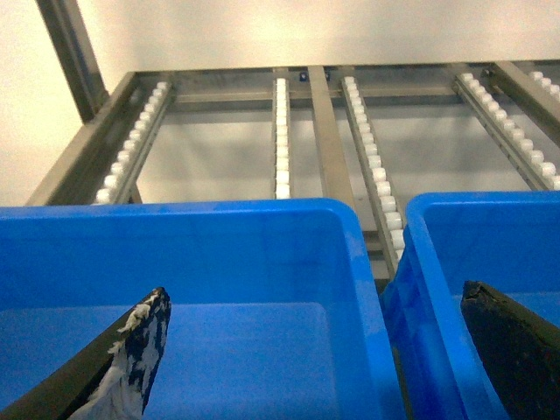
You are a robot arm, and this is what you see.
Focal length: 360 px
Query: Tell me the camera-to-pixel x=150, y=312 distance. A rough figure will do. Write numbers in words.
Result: Nine centimetres.
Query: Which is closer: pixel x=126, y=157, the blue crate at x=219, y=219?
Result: The blue crate at x=219, y=219.
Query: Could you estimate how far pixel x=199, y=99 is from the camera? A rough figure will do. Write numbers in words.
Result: Eighty-seven centimetres.
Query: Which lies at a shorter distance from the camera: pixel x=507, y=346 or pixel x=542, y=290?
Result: Pixel x=507, y=346.
